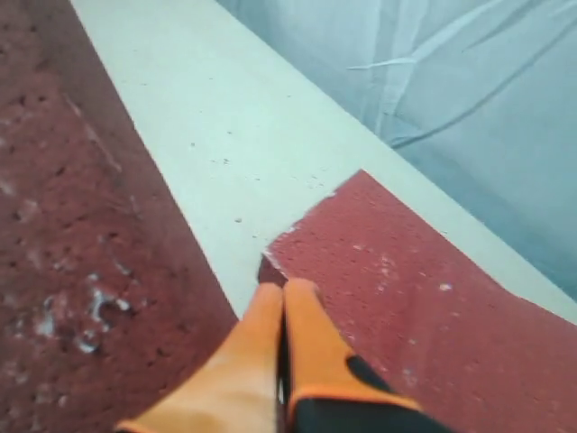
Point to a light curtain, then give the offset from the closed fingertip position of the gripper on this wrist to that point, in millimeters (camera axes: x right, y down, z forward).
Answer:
[451, 80], offset (142, -133, 264)

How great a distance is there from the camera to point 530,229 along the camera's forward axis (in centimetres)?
39.9

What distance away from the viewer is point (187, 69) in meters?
0.443

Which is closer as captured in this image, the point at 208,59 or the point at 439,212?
the point at 439,212

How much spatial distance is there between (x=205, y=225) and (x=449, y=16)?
0.839ft

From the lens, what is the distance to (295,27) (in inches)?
19.21

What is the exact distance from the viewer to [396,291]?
0.294m

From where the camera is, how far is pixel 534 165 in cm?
36.6

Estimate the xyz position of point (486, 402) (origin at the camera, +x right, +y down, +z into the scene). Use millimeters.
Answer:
(117, 120, 263)

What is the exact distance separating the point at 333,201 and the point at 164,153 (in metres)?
0.157

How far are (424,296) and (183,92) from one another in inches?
11.15

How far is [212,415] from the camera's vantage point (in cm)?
6.1

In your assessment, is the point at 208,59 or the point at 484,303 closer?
the point at 484,303

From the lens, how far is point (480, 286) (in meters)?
0.304

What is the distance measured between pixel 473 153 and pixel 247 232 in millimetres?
217

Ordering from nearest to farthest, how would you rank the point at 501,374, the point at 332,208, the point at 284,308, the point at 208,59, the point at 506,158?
the point at 284,308
the point at 501,374
the point at 332,208
the point at 506,158
the point at 208,59

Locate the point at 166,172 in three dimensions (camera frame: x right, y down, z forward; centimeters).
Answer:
(-10.2, -2.2, 37.4)

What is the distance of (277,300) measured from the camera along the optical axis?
10.2cm
